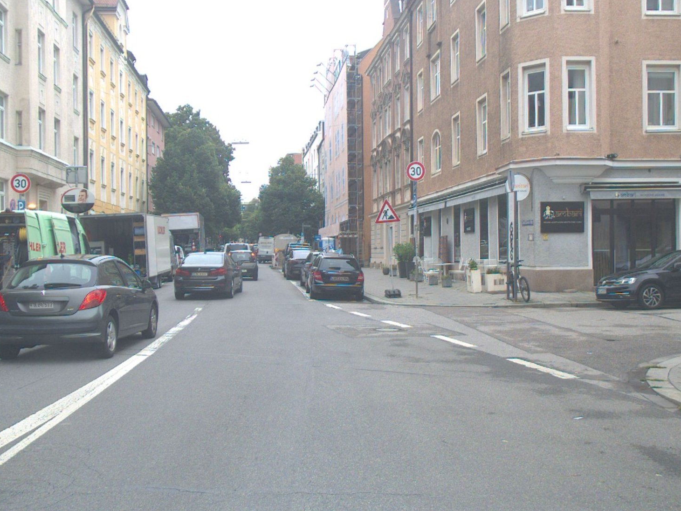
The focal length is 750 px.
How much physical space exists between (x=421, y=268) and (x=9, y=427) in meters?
32.1

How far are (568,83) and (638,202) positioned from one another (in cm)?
690

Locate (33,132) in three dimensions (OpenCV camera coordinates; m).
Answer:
(-14.07, -5.35, 33.99)

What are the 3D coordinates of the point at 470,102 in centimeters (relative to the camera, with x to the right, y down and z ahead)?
(517, -578, 3010)

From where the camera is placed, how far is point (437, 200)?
36.1 m

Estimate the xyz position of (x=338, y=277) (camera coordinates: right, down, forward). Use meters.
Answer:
(-0.08, 0.66, 23.97)

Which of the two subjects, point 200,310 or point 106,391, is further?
point 200,310

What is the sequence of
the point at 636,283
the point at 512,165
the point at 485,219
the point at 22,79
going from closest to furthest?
the point at 636,283
the point at 512,165
the point at 485,219
the point at 22,79

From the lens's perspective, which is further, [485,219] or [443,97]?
[443,97]

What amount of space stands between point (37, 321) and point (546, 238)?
55.7ft

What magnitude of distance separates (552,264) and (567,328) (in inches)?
361

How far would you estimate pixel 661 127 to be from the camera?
23937 mm

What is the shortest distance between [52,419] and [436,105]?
102ft

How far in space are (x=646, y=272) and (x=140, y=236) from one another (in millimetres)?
18356

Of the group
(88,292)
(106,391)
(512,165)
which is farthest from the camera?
(512,165)

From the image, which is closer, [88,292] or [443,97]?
[88,292]

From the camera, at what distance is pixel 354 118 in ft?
217

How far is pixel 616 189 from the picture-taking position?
23379mm

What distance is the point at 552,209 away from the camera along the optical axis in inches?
924

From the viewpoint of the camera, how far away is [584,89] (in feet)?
76.2

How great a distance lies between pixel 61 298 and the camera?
1038 cm

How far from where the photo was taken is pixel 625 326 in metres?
14.7

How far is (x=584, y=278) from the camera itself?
23.6m
